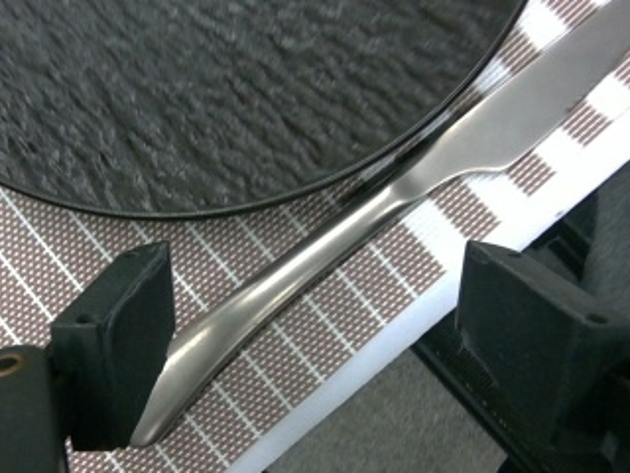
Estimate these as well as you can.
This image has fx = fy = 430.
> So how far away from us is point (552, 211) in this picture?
13.9 cm.
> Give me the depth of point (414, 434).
79.7 cm.
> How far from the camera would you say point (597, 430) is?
7.3 cm.
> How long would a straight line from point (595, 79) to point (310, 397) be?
13.3 cm.
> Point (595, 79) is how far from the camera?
14.0 cm.
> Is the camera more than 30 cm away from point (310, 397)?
Nope.
